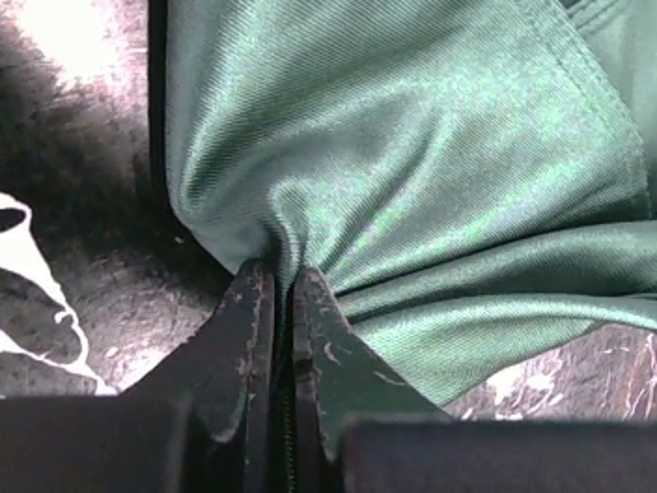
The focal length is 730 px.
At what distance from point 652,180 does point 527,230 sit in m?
0.061

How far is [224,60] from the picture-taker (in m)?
0.124

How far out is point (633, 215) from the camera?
22.6 centimetres

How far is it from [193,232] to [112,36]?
40 millimetres

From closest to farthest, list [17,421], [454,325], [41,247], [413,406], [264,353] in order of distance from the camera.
[17,421] → [413,406] → [264,353] → [41,247] → [454,325]

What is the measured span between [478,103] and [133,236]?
0.268 feet

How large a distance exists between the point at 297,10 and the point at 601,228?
12.2cm

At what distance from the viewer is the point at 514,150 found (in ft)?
0.585

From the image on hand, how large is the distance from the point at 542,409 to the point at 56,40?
20.7 cm

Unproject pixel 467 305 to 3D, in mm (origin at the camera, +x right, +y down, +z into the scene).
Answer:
(35, 15, 188)

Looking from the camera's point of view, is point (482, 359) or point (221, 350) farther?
point (482, 359)

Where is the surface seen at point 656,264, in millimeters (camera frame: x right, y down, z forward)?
(98, 5, 222)

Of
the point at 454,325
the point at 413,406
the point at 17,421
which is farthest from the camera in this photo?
the point at 454,325

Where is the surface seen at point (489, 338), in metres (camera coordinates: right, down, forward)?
(0.043, 0.025, 0.201)

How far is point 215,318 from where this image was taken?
0.110 m

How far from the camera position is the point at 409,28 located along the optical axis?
145 millimetres

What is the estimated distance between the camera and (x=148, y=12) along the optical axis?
0.396 feet

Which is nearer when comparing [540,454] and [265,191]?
[540,454]

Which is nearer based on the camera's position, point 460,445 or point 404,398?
point 460,445

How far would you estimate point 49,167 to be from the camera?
0.404ft

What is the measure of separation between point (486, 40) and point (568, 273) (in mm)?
81

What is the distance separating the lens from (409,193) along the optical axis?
164 mm

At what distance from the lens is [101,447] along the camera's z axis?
40 mm
